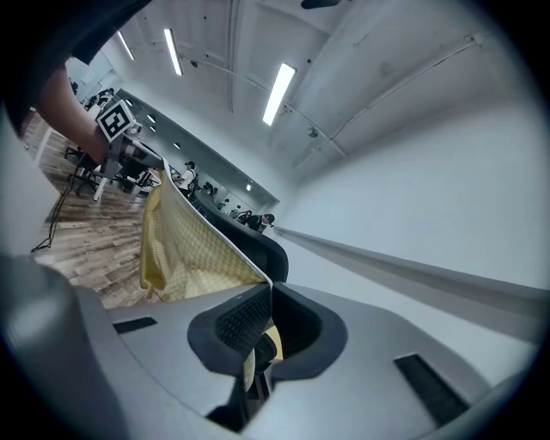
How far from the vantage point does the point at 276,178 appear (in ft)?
11.56

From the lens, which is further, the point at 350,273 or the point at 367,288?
the point at 350,273

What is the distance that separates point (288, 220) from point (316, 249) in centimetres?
125.5

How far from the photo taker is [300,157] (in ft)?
10.56

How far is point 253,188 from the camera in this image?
15.211 ft

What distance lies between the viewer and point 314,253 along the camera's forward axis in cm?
148.9

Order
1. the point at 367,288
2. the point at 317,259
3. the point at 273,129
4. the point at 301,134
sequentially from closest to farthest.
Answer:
1. the point at 367,288
2. the point at 317,259
3. the point at 301,134
4. the point at 273,129

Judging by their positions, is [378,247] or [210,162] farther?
[210,162]

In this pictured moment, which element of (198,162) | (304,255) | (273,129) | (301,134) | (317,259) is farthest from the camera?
(198,162)

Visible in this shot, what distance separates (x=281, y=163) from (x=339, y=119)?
2052 millimetres

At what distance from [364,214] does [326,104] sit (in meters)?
1.89

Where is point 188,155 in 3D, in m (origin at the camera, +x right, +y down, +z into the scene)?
(-3.205, -2.381, 4.016)

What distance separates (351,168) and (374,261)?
1.41 metres

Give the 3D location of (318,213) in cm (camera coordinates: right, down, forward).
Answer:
(60.3, -8.0, 176.3)

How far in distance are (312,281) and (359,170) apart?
4.762 ft

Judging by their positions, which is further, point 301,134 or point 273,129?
point 273,129

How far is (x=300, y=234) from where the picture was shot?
1976 mm

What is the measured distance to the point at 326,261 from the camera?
4.039 ft

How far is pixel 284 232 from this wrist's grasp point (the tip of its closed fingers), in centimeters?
270.5

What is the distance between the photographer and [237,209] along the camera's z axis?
15.064ft

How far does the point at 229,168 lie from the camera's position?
4.43 m

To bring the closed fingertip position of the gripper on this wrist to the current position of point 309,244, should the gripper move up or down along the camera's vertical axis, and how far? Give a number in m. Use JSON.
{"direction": "down", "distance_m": 0.286}

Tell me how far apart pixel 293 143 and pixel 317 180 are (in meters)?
1.21

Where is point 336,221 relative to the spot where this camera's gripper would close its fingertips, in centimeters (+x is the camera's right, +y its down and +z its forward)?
(66.1, -3.2, 120.8)

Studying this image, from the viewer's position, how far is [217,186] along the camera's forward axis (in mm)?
4537

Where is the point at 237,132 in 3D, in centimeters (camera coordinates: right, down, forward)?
(-104.6, -241.4, 316.4)

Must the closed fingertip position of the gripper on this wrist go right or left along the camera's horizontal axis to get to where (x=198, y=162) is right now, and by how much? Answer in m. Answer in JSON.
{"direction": "left", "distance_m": 2.781}
